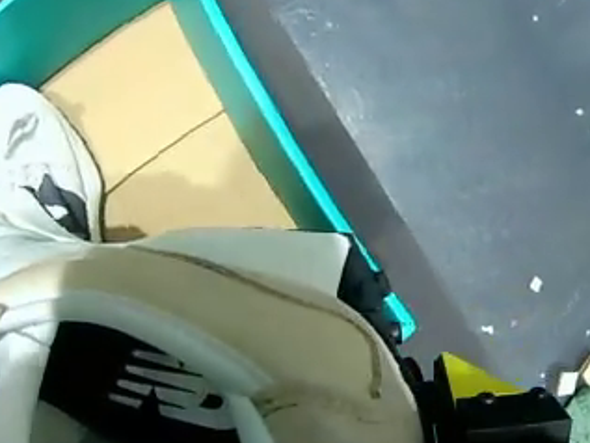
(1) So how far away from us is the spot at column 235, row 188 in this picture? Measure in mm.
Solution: About 362mm.
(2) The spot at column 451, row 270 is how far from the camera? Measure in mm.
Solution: About 1203mm.
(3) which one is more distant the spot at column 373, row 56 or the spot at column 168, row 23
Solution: The spot at column 373, row 56.
